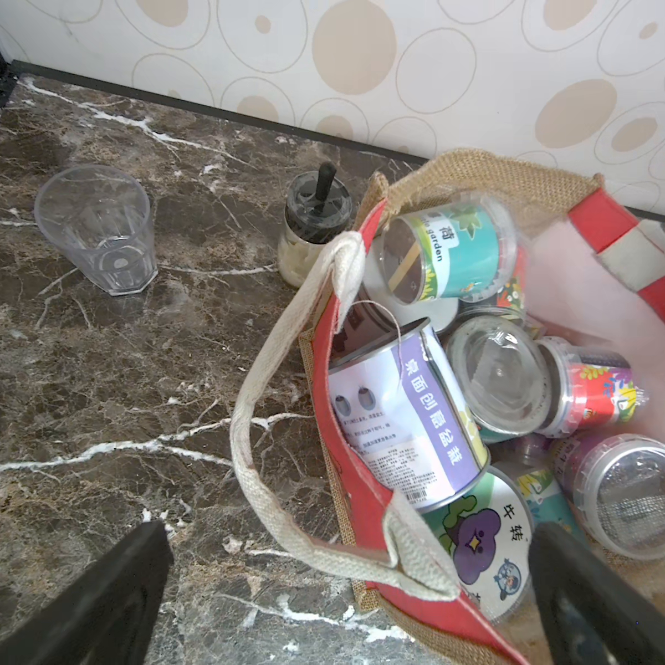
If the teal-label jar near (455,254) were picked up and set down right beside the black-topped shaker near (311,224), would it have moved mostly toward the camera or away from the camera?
away from the camera
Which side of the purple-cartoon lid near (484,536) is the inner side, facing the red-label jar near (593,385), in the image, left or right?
right
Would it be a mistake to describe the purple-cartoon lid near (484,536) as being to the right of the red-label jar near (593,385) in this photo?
yes
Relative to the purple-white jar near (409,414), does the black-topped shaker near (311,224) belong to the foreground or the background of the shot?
the background
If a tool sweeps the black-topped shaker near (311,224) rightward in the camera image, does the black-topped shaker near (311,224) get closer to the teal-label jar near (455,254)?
yes
